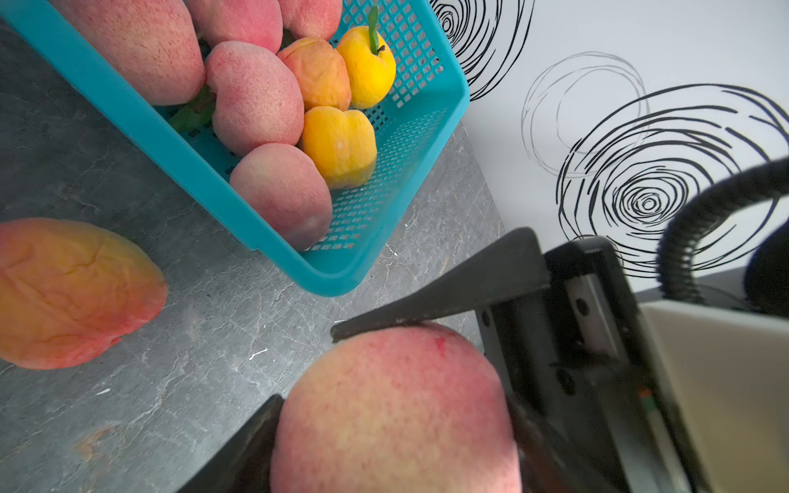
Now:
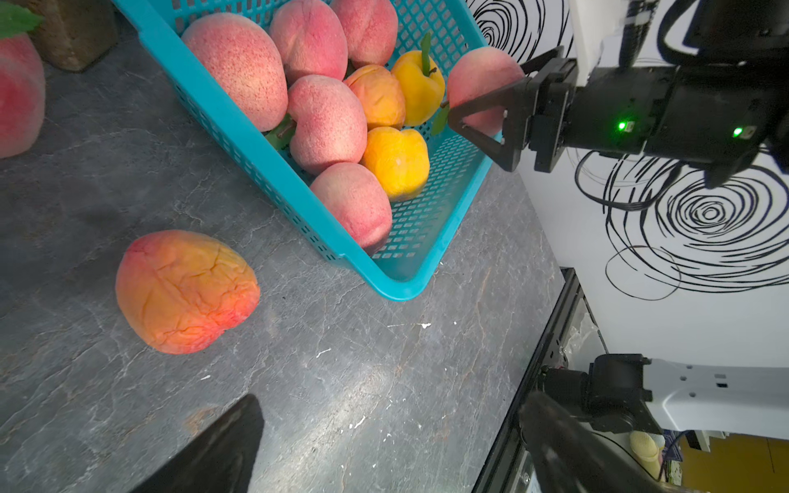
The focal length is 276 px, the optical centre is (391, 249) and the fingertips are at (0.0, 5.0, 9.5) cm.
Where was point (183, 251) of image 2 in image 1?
[47, 244]
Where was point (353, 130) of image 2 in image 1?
[284, 107]
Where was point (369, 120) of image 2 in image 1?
[307, 98]
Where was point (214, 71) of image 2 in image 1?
[93, 23]
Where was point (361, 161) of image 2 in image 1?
[298, 143]
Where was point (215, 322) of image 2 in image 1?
[95, 328]
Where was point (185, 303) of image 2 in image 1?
[47, 307]
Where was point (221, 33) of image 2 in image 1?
out of view
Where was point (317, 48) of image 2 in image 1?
[240, 10]
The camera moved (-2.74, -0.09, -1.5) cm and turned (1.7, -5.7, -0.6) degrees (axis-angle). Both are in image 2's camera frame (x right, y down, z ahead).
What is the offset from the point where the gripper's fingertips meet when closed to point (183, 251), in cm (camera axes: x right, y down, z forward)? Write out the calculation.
Match in image 1: (47, 244)
Lens distortion: small
Corrected for the turn = (47, 244) rotated by (-1.7, 5.7, 0.6) degrees = (110, 249)
Parallax in x = 110 - 183 = -73 px
Pixels from centre = 110 - 391 = -281 px
Depth = (focal length * move right - pixels from centre * move ahead) / parallax = (276 * (-2.74) - (-281) * (-1.5)) / (-73) = (-756.24 - 421.5) / (-73) = -1177.74 / (-73) = 16.1 cm
Right of the camera = (x - centre x) * depth / focal length = (183 - 391) * 16.1 / 276 = -12.1 cm
Down from the camera = (y - centre y) * depth / focal length = (251 - 249) * 16.1 / 276 = 0.1 cm
From the fingertips = (right, down, depth) - fingertips = (-12.1, 0.1, 16.1) - (0.0, 5.0, 9.5) = (-12.1, -4.9, 6.6) cm
Between the fingers? no
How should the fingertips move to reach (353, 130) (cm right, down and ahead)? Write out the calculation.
Match in image 1: (284, 107)
Lens distortion: small
Corrected for the turn = (284, 107) rotated by (-1.7, 5.7, 0.6) degrees = (317, 121)
Parallax in x = 317 - 353 = -36 px
Pixels from centre = 317 - 391 = -74 px
Depth = (focal length * move right - pixels from centre * move ahead) / parallax = (276 * (-2.74) - (-74) * (-1.5)) / (-36) = (-756.24 - 111) / (-36) = -867.24 / (-36) = 24.1 cm
Right of the camera: about -3.3 cm
Down from the camera: about -9.7 cm
From the fingertips = (right, down, depth) - fingertips = (-3.3, -9.7, 24.1) - (0.0, 5.0, 9.5) = (-3.3, -14.7, 14.6) cm
Between the fingers? no
